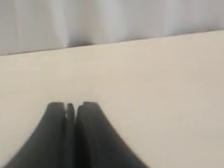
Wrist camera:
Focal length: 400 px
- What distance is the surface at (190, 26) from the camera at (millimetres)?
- Around 726mm.
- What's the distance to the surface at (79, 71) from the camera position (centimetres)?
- Maybe 61.8cm.
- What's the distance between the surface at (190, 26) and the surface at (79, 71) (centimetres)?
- The distance is about 23.5cm.
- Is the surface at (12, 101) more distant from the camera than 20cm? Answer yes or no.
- Yes
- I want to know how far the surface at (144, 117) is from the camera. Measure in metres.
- That's 0.508m.
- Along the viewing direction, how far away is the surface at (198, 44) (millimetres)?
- Close to 684mm.
